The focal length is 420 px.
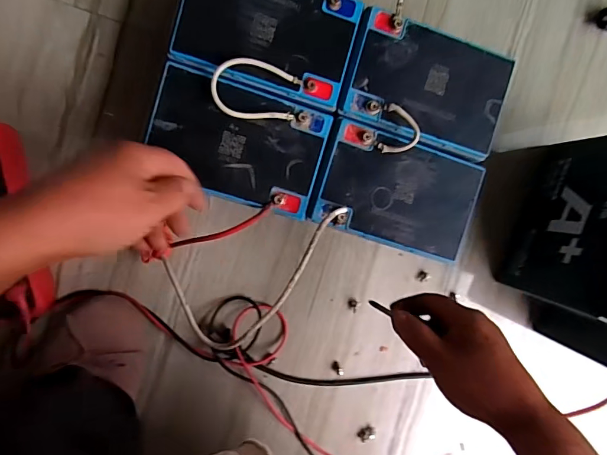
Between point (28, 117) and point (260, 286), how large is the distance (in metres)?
0.293

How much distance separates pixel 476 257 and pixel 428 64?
243mm

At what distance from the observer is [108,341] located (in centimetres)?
43.0

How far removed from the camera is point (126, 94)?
0.442m

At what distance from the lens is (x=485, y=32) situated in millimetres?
491

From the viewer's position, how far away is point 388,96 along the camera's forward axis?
38.0 cm

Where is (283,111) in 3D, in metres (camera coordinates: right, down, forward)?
(-0.017, -0.099, 0.365)

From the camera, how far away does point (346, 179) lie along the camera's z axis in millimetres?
382

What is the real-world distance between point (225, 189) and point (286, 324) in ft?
0.627

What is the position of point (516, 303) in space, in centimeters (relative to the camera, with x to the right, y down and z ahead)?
(26.9, 9.6, 53.0)

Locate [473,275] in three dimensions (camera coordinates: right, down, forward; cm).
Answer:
(20.4, 5.7, 50.7)

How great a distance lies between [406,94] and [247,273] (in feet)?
0.819

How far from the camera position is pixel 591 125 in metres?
0.514

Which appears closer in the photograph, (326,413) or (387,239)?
(387,239)

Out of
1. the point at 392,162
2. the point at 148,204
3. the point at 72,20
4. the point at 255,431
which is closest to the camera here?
the point at 148,204

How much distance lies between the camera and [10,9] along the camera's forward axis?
1.380 feet

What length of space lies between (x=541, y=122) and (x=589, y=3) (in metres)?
0.153

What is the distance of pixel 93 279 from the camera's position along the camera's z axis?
1.479 ft

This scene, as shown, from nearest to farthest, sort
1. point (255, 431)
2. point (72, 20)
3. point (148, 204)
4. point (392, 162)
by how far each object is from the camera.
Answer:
point (148, 204) → point (392, 162) → point (72, 20) → point (255, 431)

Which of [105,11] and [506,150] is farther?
[506,150]

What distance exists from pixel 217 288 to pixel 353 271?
15.6 cm

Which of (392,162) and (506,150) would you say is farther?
(506,150)

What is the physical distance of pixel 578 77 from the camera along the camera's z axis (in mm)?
512
